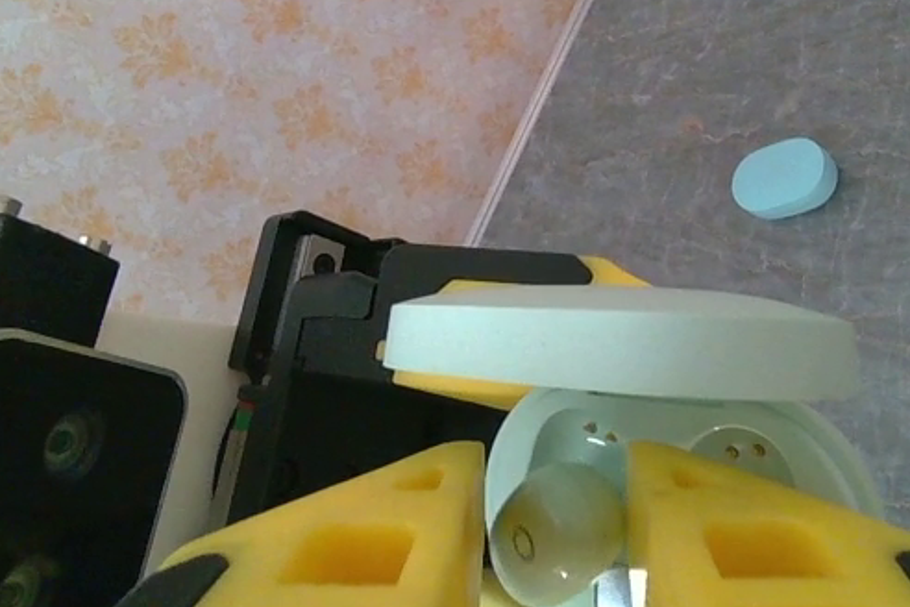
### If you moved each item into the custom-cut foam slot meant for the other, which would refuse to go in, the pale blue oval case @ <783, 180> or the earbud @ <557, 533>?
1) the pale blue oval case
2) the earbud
1) the pale blue oval case

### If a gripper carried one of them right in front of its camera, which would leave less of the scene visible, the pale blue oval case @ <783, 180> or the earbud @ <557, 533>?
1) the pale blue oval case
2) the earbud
1) the pale blue oval case

